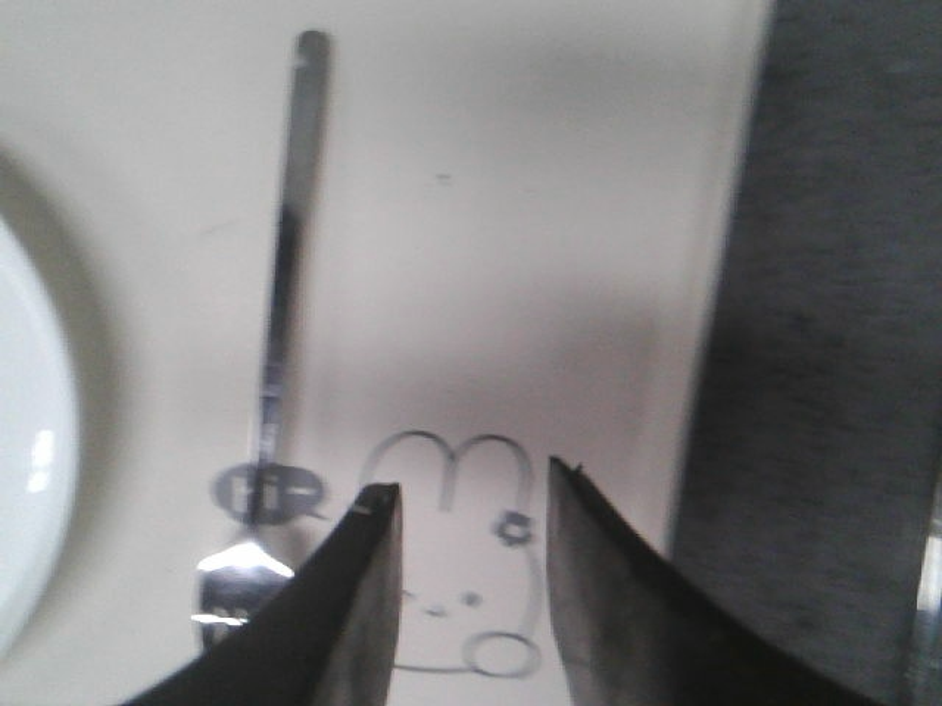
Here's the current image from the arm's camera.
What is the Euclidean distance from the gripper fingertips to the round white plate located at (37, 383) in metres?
The gap is 0.137 meters.
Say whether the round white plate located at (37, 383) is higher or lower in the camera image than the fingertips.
In the camera image, the round white plate located at (37, 383) appears higher than the fingertips.
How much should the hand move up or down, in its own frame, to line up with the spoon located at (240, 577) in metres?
Approximately 0.065 meters down.
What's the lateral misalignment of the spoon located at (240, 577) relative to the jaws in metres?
Looks like 0.067 meters left.
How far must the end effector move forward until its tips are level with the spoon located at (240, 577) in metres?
About 0.070 meters along the axis.
